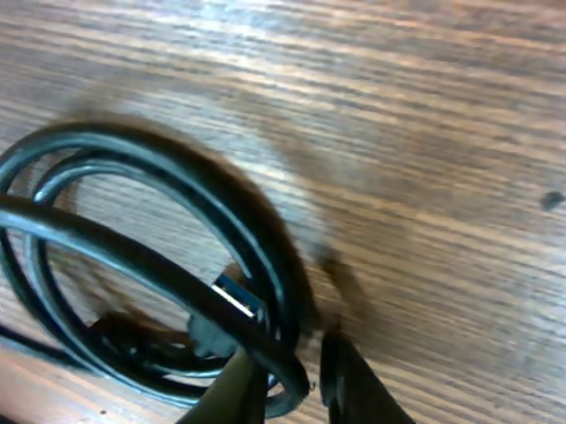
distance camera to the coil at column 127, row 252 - 7 centimetres
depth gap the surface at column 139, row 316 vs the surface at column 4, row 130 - 3 centimetres
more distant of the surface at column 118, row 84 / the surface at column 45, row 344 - the surface at column 45, row 344
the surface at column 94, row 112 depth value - 9 centimetres
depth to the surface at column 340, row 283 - 9 centimetres
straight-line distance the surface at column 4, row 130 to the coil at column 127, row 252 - 7 centimetres
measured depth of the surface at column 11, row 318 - 18 centimetres
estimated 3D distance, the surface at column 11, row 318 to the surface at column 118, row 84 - 15 centimetres
